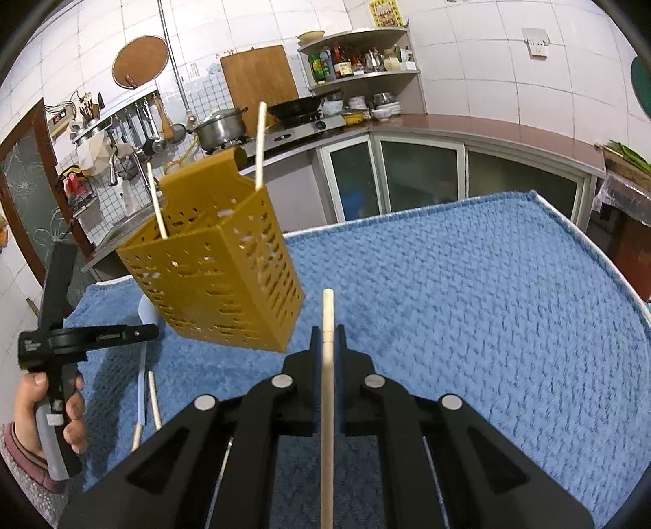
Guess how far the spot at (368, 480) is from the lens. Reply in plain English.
Its depth is about 4.5 inches.
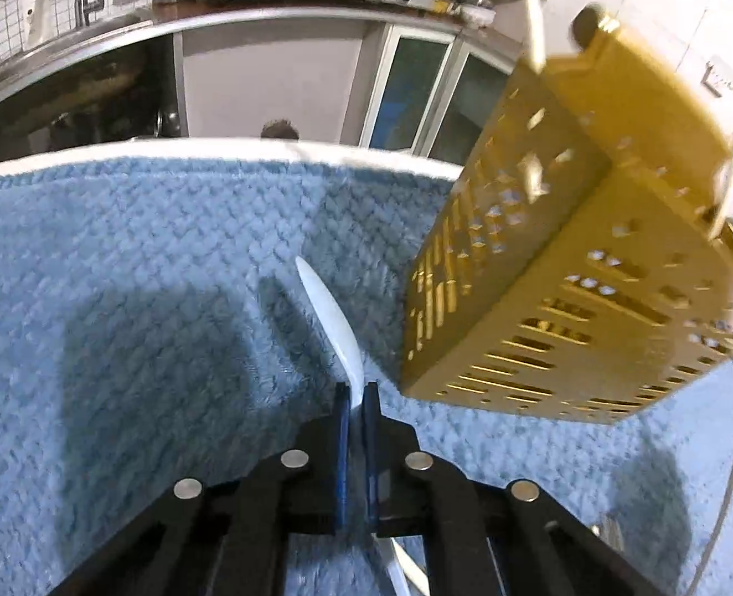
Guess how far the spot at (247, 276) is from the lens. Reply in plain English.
Its depth is about 6.3 inches.
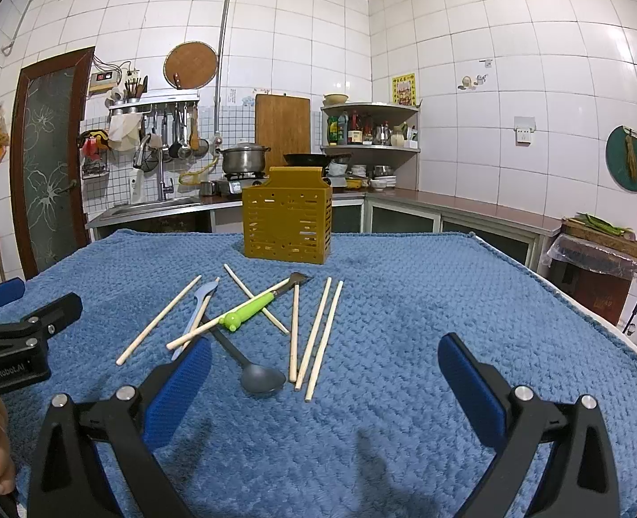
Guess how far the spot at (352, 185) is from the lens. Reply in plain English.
Its depth is about 69.1 inches.
